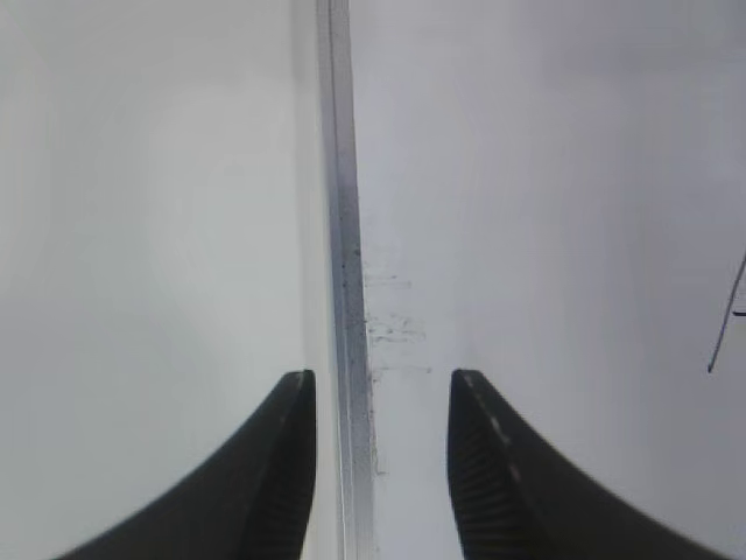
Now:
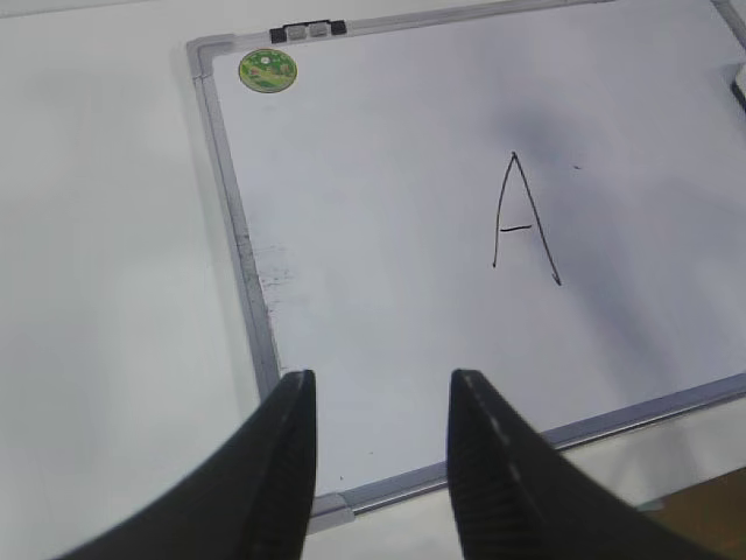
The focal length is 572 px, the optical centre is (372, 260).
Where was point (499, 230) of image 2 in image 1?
[730, 313]
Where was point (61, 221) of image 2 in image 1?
[96, 177]
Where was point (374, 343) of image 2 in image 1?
hidden
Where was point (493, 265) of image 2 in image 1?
[708, 369]
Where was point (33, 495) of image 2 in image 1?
out of view
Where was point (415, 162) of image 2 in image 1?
[628, 175]
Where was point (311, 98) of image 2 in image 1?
[491, 33]
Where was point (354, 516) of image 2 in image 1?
out of view
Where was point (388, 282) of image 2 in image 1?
[550, 368]
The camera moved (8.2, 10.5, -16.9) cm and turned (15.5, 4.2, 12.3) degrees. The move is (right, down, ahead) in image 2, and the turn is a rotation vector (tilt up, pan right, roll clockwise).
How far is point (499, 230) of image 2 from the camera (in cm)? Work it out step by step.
Match in image 1: (730, 313)
Lens distortion: small
Without the rotation = (730, 313) rotated by (-15.5, -4.2, -12.3) degrees = (708, 394)
Disparity in x = 708 - 499 = 209 px
Pixels from centre = 708 - 372 = 336 px
Depth = (focal length * move right - pixels from centre * move ahead) / disparity = (572 * 8.2 - 336 * (-16.9)) / 209 = (4690.4 - (-5678.4)) / 209 = 10368.8 / 209 = 49.6 cm
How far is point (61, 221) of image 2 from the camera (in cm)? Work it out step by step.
Match in image 1: (96, 177)
Lens distortion: small
Without the rotation = (96, 177) rotated by (-15.5, -4.2, -12.3) degrees = (44, 400)
Disparity in y = 400 - 221 = 179 px
Pixels from centre = 400 - 260 = 140 px
Depth = (focal length * move down - pixels from centre * move ahead) / disparity = (572 * 10.5 - 140 * (-16.9)) / 179 = (6006 - (-2366)) / 179 = 8372 / 179 = 46.8 cm
